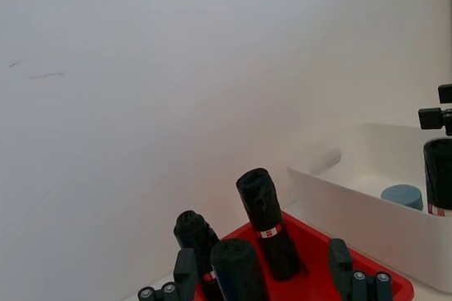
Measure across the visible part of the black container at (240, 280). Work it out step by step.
Actual span ≈ 3.9 cm
Edge pixels: (220, 288), (262, 275)
Span in the image = √((262 − 220)² + (288 − 275)²) = 44 px
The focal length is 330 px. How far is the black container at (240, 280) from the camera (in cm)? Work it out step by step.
Depth = focal length × actual span / span in the image = 330 × 3.9 / 44 = 29.2 cm
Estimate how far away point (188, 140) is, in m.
0.52
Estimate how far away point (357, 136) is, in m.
0.61
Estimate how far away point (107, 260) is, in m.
0.49
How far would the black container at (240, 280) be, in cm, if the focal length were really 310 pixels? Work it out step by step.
Depth = focal length × actual span / span in the image = 310 × 3.9 / 44 = 27.5 cm
